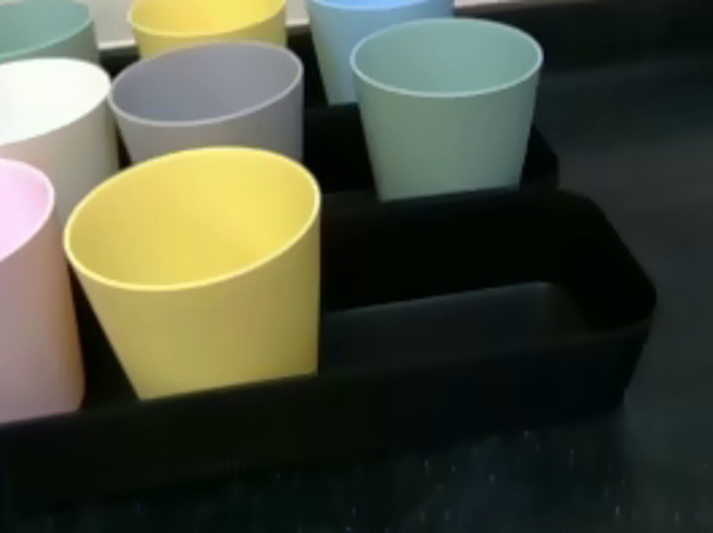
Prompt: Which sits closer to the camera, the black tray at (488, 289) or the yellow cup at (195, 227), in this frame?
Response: yellow cup

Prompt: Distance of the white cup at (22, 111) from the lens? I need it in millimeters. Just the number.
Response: 358

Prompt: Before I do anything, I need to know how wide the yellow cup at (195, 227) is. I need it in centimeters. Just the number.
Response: 6.4

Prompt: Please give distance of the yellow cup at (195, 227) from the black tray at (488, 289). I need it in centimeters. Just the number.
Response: 12.5

